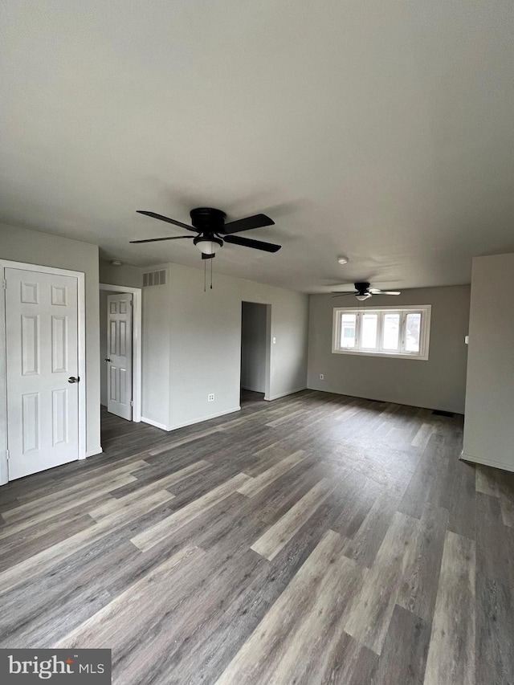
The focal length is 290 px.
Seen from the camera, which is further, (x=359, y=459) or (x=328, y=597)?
(x=359, y=459)

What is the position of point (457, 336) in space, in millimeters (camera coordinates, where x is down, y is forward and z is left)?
(-126, 5652, -3936)

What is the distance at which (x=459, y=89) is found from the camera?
1.11m

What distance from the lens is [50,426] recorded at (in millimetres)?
3164

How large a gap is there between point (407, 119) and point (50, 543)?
339 centimetres

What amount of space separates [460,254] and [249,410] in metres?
4.10

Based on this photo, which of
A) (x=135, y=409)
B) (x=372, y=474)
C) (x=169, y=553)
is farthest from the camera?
(x=135, y=409)

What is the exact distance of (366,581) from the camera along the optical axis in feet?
6.08

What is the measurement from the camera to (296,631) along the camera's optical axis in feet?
5.01

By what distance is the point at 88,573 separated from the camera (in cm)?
186

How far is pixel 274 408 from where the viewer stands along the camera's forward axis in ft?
19.0

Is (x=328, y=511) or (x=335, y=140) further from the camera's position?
(x=328, y=511)

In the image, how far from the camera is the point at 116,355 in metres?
5.01

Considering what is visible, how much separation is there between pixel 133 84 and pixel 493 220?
274 centimetres

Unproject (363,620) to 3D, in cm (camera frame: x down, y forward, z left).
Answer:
(154, 160, -59)

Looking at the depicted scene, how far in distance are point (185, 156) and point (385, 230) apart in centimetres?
193

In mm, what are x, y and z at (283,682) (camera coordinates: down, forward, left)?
(1543, 1304, -118)

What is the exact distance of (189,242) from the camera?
3168mm

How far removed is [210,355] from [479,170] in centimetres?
408

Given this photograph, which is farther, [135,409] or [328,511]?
[135,409]

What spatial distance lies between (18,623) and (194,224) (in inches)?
106

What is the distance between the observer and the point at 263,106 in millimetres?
1248

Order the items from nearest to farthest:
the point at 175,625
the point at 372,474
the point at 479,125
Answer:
the point at 479,125 → the point at 175,625 → the point at 372,474
